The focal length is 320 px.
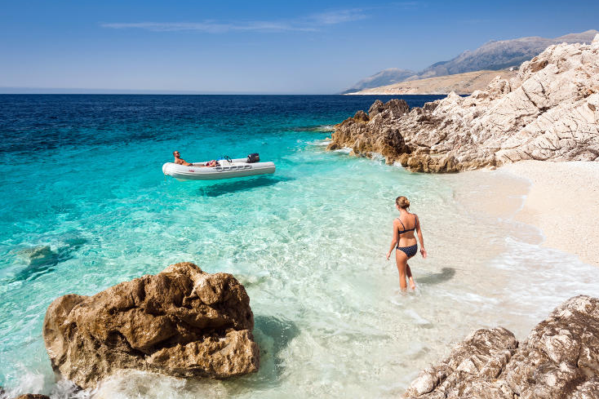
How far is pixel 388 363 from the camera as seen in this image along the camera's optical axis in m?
5.00

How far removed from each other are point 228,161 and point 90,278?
8725 mm

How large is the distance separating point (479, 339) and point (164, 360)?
4303 mm

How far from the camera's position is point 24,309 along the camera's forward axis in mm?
6802

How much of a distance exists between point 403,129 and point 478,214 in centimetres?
1700

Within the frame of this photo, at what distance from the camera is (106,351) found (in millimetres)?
4509

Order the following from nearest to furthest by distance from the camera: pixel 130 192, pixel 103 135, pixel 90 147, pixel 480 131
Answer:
pixel 130 192 < pixel 480 131 < pixel 90 147 < pixel 103 135

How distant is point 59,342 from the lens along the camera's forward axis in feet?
15.3

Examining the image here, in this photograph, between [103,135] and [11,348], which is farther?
[103,135]

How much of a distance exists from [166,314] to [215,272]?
3.59 m

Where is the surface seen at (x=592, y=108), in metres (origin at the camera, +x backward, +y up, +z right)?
(-15.08, 4.25, 13.75)

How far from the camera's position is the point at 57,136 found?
33.0 metres

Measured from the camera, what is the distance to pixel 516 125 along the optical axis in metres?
18.5

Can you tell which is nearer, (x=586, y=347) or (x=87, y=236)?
(x=586, y=347)

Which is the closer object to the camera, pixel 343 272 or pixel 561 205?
pixel 343 272

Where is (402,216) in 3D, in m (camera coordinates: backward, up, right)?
(-6.28, -0.33, 2.02)

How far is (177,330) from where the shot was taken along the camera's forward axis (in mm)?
4572

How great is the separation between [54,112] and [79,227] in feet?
227

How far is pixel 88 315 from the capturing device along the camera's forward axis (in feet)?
14.4

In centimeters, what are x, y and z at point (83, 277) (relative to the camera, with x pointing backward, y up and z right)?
(-797, -194, -535)

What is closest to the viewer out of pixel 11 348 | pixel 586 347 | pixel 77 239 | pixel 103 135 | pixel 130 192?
pixel 586 347

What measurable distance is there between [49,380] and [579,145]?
20.3 metres

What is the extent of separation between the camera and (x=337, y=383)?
15.5 feet
